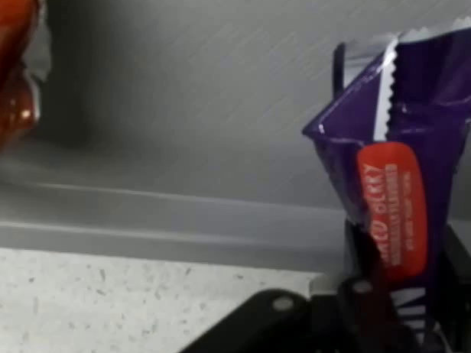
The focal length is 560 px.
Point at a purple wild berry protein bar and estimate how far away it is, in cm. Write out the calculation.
Pixel: (390, 131)
Edge pixels: (317, 152), (452, 181)
Size in pixels = √((452 − 317)² + (181 − 152)²) = 138 px
Real size ≈ 3.4 cm
Distance from the camera = focal length × real size ÷ size in pixels = 560 × 3.4 ÷ 138 = 13.8 cm
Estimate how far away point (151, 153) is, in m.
0.211
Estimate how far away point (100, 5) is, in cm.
19.2
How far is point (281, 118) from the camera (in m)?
0.207
